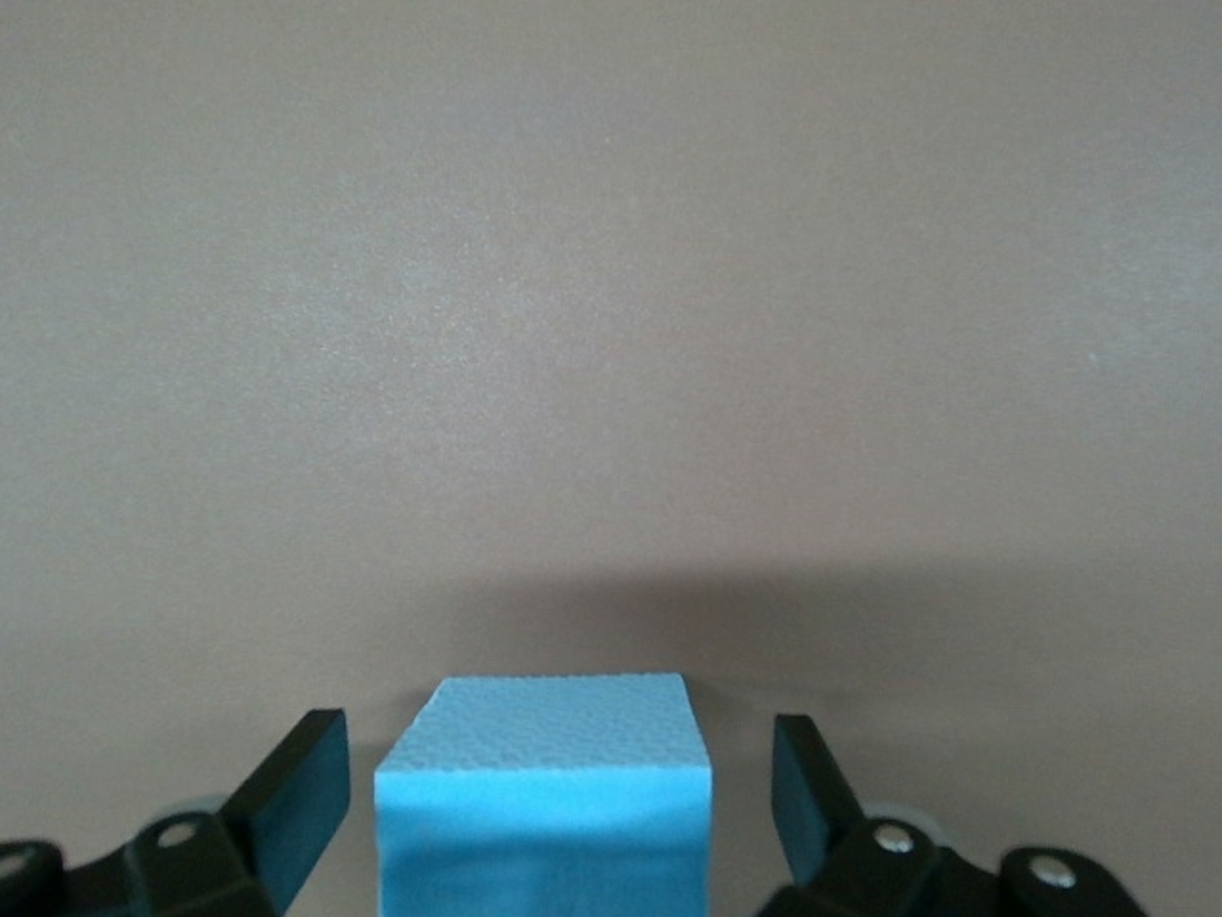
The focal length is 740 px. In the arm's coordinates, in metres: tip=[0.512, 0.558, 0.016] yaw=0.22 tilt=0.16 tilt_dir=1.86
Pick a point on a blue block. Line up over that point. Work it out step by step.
Blue block: at (543, 801)
Spot straight below the gripper: (567, 730)
Error right in the image ≈ 0.000 m
Error up in the image ≈ 0.003 m
Image right, in the arm's axes = (cos(yaw), sin(yaw)) = (cos(0.22), sin(0.22)) = (0.976, 0.218)
Image up, in the arm's axes = (-sin(yaw), cos(yaw)) = (-0.218, 0.976)
Move = error right * image right + error up * image up = 0.000 * (0.976, 0.218) + 0.003 * (-0.218, 0.976) = (-0.001, 0.003) m
Goal = tip + move = (0.512, 0.558) + (-0.001, 0.003) = (0.511, 0.561) m
Length of the move = sqrt((-0.001)^2 + 0.003^2) = 0.003 m
Already lined up (within 0.02 m)? 0.003 < 0.02, so yes
